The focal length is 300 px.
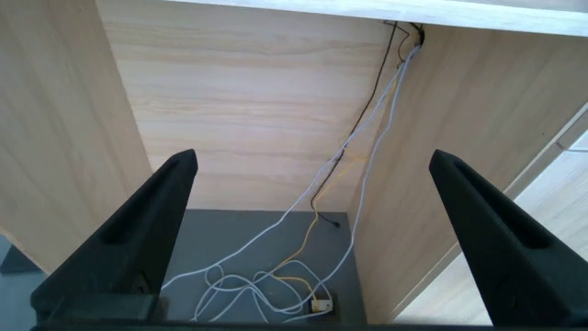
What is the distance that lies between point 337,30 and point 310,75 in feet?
0.427

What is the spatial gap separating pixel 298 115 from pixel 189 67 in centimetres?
31.8

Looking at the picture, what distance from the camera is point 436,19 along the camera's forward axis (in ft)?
0.832

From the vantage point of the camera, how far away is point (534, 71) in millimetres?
415

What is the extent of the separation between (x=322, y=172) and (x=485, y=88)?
0.614 metres

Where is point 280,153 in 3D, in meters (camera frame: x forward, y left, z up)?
(0.990, 0.041, 0.078)

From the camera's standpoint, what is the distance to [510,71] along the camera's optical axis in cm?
45.3

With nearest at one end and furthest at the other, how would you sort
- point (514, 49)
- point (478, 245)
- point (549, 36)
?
point (478, 245) < point (549, 36) < point (514, 49)

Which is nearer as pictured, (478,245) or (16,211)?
(478,245)

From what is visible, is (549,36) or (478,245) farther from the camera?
(549,36)

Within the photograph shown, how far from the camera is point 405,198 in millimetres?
757

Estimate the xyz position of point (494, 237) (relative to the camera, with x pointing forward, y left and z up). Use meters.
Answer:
(0.090, -0.060, -0.018)

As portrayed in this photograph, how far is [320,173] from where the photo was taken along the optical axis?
1.064m

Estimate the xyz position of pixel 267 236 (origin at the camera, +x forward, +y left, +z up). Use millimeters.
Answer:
(1127, 94, -221)

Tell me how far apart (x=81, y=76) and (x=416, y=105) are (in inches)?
29.02

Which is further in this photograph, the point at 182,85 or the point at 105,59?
the point at 182,85

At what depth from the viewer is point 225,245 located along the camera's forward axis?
1.096 meters

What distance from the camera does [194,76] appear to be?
782 mm

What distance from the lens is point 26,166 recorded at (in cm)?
51.4

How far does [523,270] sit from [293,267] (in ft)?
3.396

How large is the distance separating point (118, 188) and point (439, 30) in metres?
0.858

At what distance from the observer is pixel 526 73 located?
16.72 inches

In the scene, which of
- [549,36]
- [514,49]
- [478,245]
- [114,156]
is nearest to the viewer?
[478,245]
